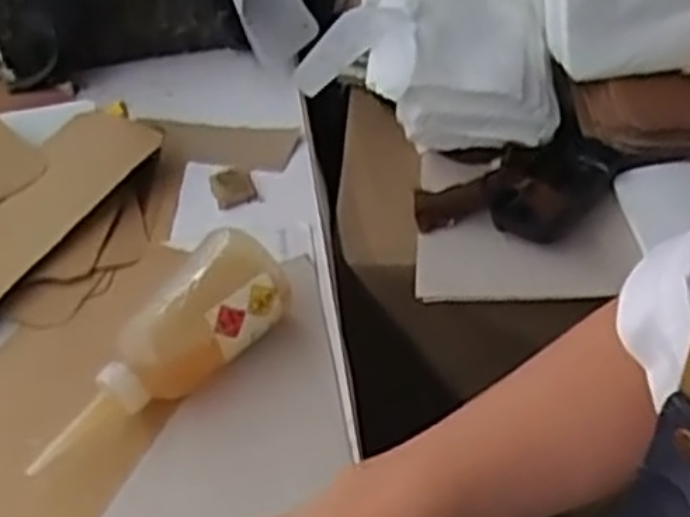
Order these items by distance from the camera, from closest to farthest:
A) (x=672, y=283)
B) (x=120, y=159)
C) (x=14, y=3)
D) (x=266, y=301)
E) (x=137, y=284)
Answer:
1. (x=672, y=283)
2. (x=266, y=301)
3. (x=137, y=284)
4. (x=120, y=159)
5. (x=14, y=3)

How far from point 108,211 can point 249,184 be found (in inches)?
4.06

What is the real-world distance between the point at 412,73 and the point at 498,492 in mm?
330

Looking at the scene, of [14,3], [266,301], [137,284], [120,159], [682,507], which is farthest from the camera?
[14,3]

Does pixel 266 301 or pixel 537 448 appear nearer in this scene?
pixel 537 448

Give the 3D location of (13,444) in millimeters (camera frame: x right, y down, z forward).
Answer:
(-185, 103, 529)

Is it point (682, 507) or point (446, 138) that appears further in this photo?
point (446, 138)

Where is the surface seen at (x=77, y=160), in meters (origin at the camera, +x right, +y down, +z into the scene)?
(-0.196, -0.072, 0.687)

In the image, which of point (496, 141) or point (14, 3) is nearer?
point (496, 141)

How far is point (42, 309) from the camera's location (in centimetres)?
59.7

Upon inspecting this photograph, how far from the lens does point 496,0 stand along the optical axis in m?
0.730

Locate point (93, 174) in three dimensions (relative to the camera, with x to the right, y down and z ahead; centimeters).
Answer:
(-18.3, -6.1, 68.2)

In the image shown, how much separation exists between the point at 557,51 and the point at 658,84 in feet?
0.261

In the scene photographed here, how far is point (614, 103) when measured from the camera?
68.9cm

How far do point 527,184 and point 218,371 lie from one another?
0.247 metres

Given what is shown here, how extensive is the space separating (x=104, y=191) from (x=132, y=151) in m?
0.037

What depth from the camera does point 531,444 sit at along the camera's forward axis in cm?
43.7

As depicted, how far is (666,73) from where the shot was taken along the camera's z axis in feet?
2.277

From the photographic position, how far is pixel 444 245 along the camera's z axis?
661 millimetres

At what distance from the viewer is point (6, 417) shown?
540mm

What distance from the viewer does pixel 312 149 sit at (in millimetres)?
733

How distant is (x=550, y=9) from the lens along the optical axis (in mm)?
686

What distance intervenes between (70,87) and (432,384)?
429 mm
